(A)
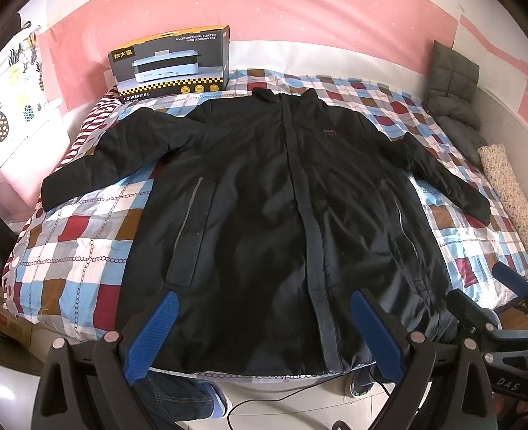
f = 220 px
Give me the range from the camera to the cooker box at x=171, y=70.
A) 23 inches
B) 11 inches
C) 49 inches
A
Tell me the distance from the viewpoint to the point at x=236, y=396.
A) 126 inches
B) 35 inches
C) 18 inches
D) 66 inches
C
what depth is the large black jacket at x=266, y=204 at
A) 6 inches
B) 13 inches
B
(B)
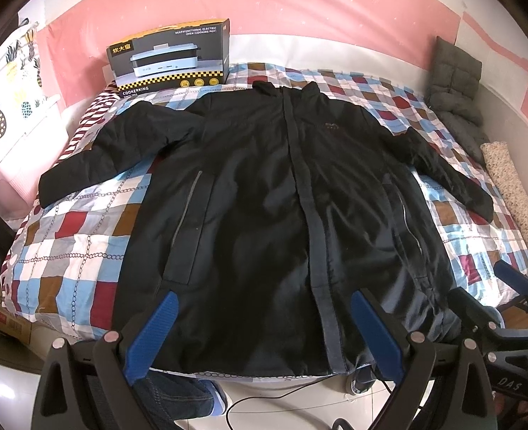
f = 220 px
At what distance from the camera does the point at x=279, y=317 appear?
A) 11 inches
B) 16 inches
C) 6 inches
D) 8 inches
D
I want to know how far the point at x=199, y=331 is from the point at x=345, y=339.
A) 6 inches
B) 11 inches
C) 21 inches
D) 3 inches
A
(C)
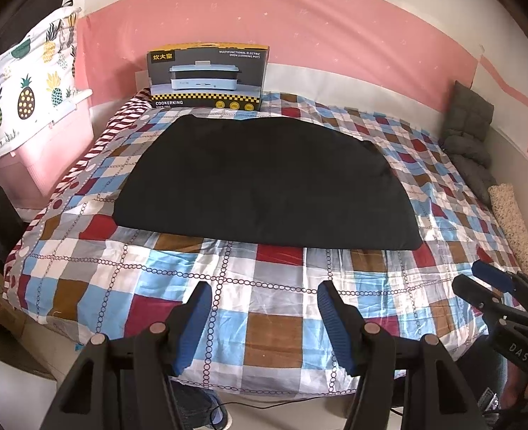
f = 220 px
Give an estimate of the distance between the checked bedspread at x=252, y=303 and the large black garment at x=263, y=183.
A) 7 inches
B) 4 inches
A
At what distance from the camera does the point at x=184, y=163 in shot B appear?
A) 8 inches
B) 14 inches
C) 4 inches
B
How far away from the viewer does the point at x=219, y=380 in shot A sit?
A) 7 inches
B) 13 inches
A
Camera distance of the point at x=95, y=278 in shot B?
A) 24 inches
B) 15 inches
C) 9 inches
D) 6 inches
C
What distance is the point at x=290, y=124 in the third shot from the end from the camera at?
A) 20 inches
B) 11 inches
A
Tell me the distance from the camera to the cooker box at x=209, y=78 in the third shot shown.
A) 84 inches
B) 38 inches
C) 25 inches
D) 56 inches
C
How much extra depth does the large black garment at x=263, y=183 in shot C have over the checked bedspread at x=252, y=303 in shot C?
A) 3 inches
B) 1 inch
A
